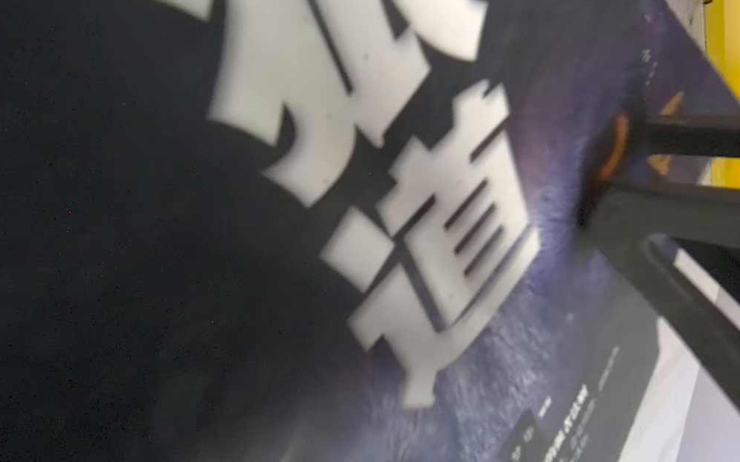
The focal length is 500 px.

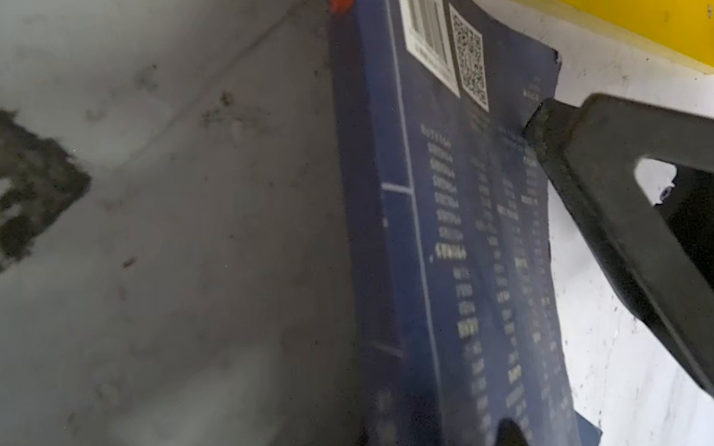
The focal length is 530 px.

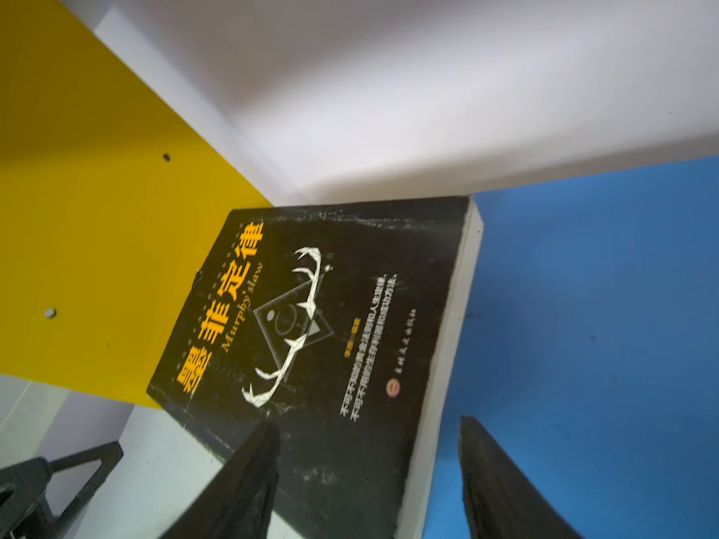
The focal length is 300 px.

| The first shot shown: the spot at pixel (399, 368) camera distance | 90 mm |
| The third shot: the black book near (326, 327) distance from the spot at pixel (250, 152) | 234 mm |
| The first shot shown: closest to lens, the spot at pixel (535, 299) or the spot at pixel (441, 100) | The spot at pixel (441, 100) |
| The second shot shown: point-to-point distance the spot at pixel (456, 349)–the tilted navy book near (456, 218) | 24 mm |
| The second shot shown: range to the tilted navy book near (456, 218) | 105 mm |
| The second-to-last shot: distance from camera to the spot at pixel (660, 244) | 99 mm |
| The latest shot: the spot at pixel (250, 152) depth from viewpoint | 315 mm |
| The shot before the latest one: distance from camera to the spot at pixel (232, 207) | 125 mm |
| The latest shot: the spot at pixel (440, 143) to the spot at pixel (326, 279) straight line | 178 mm |
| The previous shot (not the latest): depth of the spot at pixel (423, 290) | 86 mm |
